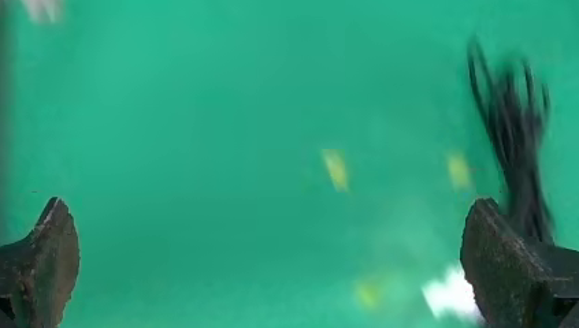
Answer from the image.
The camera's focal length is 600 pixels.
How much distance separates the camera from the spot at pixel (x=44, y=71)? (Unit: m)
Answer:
Along the camera's viewing axis, the spot at pixel (x=44, y=71) is 0.295 m out.
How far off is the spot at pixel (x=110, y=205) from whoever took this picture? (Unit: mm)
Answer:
From where the picture was taken, the spot at pixel (x=110, y=205) is about 288 mm away.
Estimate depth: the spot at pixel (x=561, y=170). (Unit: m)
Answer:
Relative to the camera, the spot at pixel (x=561, y=170) sits at a depth of 0.332 m.
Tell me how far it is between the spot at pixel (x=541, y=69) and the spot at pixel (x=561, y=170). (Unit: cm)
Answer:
The Euclidean distance from the spot at pixel (x=541, y=69) to the spot at pixel (x=561, y=170) measures 5.7 cm.
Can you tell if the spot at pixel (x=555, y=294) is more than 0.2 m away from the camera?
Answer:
no
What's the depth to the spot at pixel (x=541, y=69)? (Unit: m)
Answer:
The spot at pixel (x=541, y=69) is at a depth of 0.343 m.
